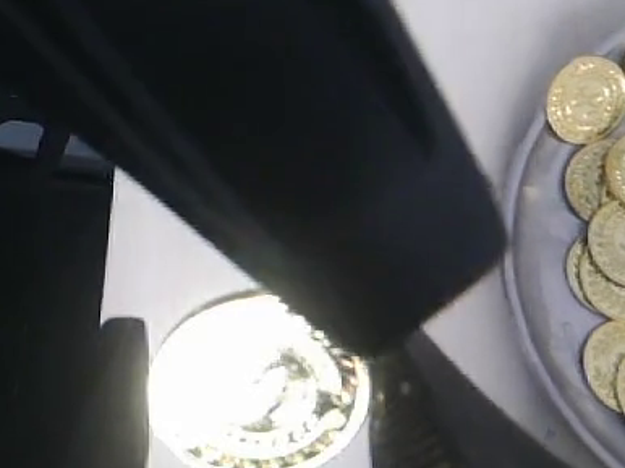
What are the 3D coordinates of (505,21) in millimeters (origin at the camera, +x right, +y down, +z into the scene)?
(80, -88, 331)

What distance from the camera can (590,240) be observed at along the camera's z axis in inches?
12.38

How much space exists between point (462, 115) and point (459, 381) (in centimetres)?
24.4

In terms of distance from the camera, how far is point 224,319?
325mm

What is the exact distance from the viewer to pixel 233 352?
32.3 cm

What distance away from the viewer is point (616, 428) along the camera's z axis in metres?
0.312

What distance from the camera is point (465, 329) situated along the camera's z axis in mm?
324

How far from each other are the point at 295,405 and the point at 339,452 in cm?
2.5

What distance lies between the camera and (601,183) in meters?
0.316

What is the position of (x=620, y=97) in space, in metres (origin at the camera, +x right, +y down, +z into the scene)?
(0.117, -0.052, 0.312)

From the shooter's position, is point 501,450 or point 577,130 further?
point 577,130

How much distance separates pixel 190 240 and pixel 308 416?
0.088 m

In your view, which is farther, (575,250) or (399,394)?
(575,250)

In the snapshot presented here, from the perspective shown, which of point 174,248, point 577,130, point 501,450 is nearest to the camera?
point 501,450

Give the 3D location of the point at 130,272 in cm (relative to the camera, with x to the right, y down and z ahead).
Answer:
(-7.9, 1.7, 34.6)

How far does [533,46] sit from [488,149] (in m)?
0.047

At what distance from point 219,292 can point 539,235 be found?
131mm

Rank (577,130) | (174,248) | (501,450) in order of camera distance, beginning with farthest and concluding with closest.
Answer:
(174,248), (577,130), (501,450)

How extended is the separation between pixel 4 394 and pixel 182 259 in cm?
11.1

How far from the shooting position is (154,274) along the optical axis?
1.129 ft

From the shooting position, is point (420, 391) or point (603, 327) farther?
point (603, 327)

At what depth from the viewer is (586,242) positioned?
0.316m

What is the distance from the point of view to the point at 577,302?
1.055 feet
